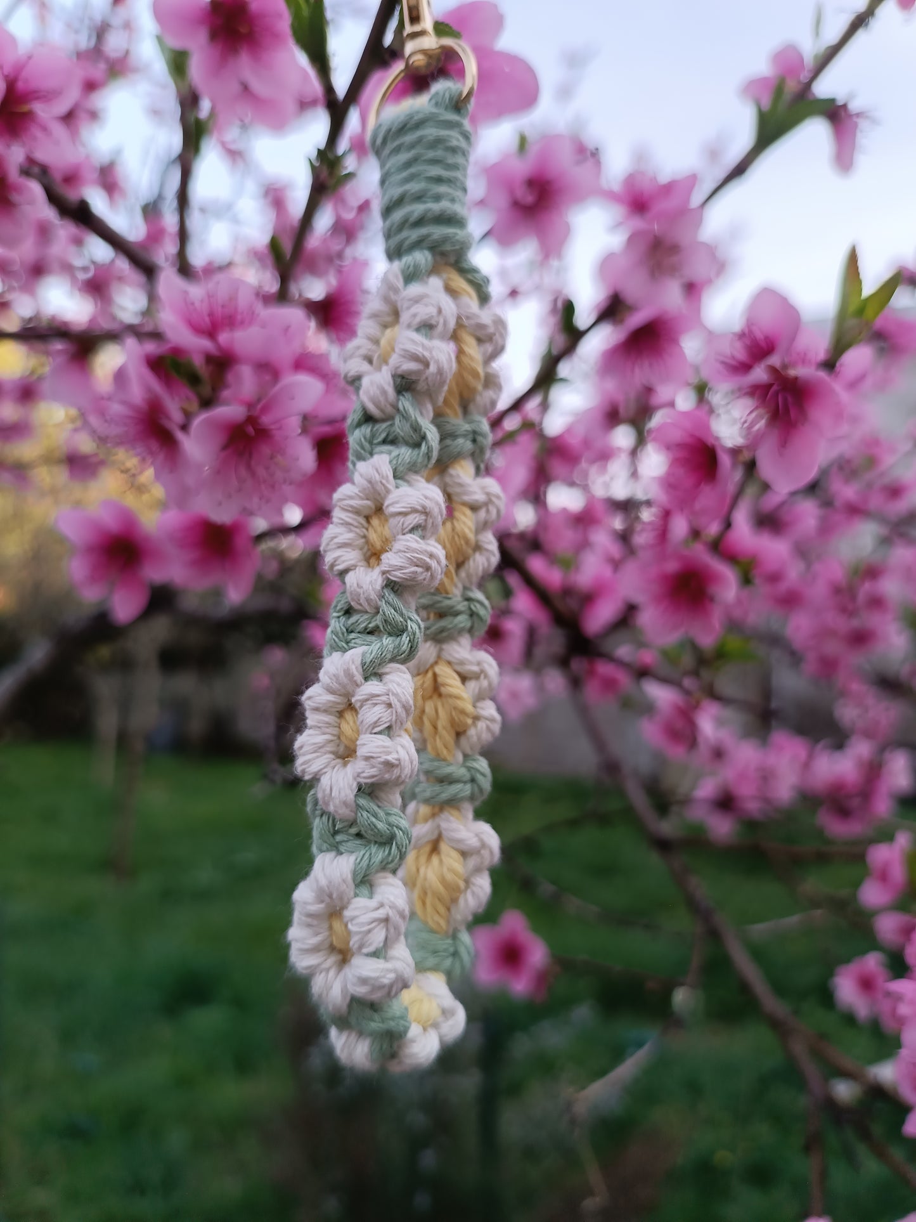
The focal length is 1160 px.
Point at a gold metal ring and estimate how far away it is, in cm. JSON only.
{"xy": [409, 71], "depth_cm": 20.3}
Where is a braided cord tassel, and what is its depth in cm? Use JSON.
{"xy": [383, 612], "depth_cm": 17.2}
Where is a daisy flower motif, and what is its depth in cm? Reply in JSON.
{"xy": [355, 731], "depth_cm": 17.0}
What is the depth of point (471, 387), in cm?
19.5
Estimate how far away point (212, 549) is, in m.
0.28
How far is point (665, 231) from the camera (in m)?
0.27
